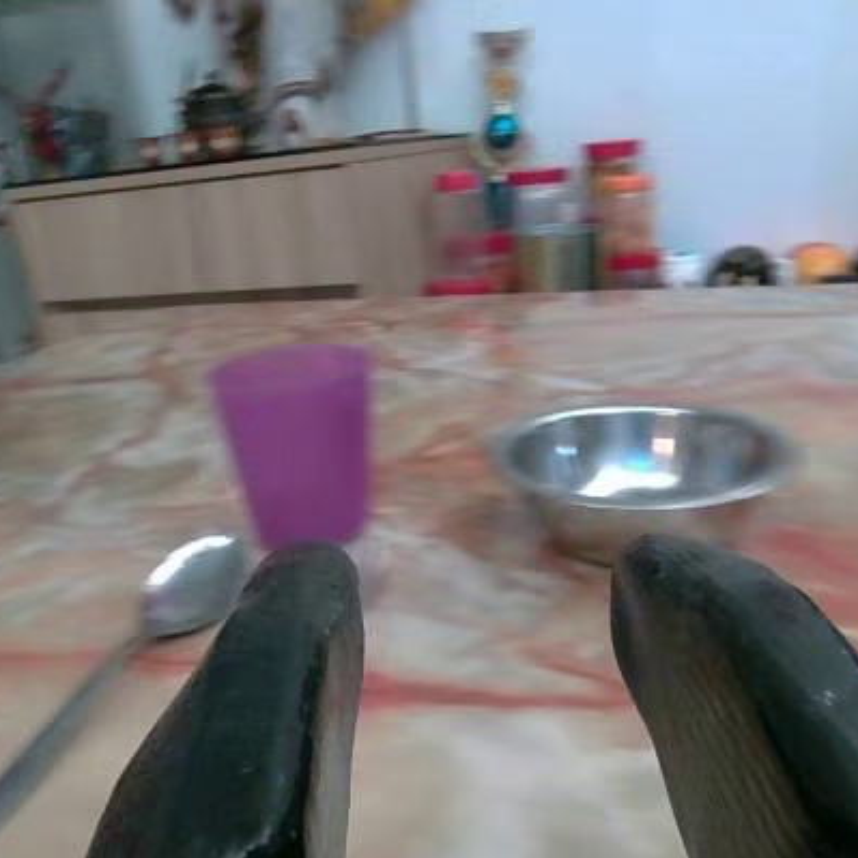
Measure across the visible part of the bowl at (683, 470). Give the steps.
Real span ~ 11.2 cm
Edges: (526, 496), (799, 452)
Span in pixels = sqrt((799 - 526)**2 + (496 - 452)**2) = 277 px
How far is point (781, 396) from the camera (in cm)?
55.9
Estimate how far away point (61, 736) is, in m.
0.290
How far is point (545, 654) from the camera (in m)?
0.311
